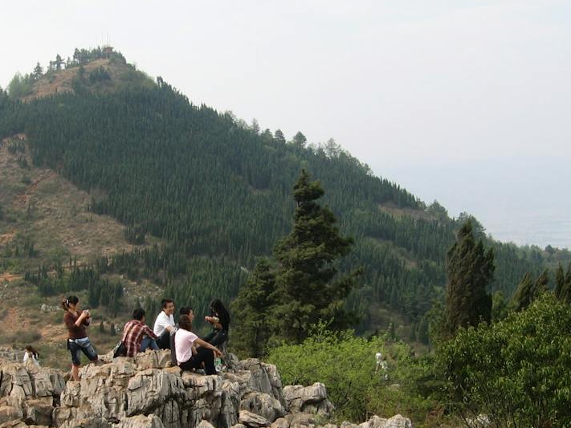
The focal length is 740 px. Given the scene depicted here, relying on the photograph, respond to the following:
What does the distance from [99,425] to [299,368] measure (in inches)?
432

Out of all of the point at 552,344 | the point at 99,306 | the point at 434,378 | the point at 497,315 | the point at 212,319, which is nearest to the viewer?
the point at 552,344

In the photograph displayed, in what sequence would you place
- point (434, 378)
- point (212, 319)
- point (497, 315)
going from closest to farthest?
point (212, 319) → point (434, 378) → point (497, 315)

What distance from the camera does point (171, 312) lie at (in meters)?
14.4

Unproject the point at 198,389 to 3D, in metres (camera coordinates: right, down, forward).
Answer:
(-1.50, 3.05, 12.52)

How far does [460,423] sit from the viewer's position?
53.2ft

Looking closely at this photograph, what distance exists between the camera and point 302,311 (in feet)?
101

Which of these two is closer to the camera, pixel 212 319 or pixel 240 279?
pixel 212 319

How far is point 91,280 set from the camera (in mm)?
74755

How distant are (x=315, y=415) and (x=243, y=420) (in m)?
3.21

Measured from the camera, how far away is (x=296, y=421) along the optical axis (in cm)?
1563

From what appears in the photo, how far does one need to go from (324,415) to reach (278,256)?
15.7 metres

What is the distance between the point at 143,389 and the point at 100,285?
63202mm

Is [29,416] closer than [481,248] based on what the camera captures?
Yes

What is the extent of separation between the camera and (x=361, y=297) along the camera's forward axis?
7911 centimetres

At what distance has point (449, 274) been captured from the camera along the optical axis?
34.2 meters

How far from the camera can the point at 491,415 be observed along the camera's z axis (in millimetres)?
12132

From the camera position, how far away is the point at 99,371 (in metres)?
12.9

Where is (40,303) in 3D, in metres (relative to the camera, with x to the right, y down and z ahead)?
(-24.70, 9.04, 73.00)

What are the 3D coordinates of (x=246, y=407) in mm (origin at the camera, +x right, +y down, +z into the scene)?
(-815, 4010, 14983)

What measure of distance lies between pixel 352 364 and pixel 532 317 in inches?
440

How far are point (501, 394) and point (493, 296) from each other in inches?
1024

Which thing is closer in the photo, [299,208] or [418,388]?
[418,388]
